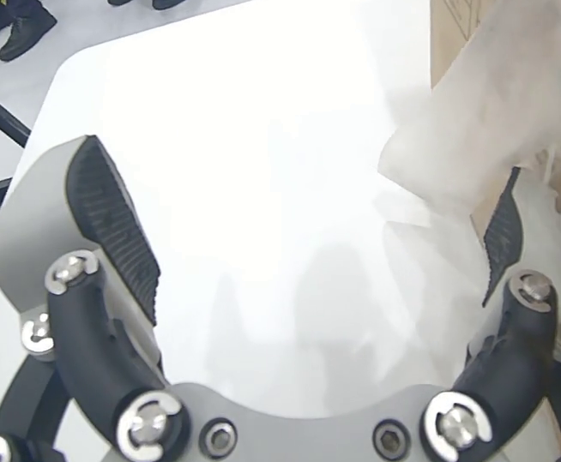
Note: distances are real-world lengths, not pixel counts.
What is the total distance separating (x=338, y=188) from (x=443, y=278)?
80 millimetres

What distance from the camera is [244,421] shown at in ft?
0.223

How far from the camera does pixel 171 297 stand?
0.841ft

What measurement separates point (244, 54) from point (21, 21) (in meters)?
1.878

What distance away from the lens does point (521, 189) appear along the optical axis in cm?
10.6

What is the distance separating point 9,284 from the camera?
8.7 cm

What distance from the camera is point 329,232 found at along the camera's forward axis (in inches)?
9.53

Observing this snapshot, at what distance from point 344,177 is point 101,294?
19.4 cm

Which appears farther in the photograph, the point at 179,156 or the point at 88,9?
the point at 88,9

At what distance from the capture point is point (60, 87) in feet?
1.278

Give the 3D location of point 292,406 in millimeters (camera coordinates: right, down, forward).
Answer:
(6, 83, 211)

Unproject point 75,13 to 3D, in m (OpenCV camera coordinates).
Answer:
(-0.947, -0.983, 1.742)

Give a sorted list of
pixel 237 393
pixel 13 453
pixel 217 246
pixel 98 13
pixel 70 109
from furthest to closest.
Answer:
pixel 98 13 → pixel 70 109 → pixel 217 246 → pixel 237 393 → pixel 13 453

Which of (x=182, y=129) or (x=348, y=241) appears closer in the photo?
(x=348, y=241)

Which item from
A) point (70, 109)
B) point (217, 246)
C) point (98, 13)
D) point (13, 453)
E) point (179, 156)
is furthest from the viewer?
point (98, 13)

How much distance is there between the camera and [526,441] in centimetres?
17.6

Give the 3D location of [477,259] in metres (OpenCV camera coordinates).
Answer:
(0.101, 0.015, 0.211)

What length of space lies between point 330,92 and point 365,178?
0.265ft

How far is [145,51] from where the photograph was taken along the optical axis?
0.377 meters

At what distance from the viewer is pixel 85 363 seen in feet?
0.243

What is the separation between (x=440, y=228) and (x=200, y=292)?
0.142 metres

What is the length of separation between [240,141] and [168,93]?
0.098 metres
